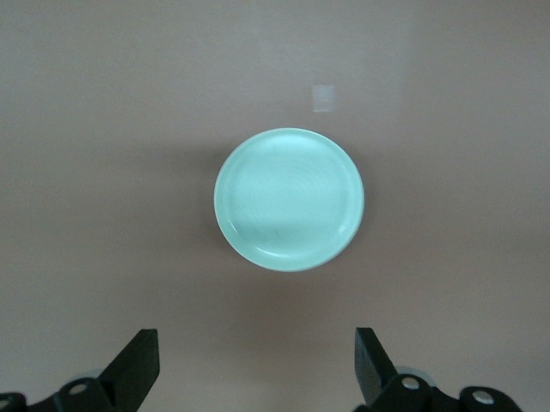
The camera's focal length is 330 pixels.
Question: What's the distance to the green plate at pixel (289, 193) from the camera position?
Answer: That's 17.0 inches.

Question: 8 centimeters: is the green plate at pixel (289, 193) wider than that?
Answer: yes

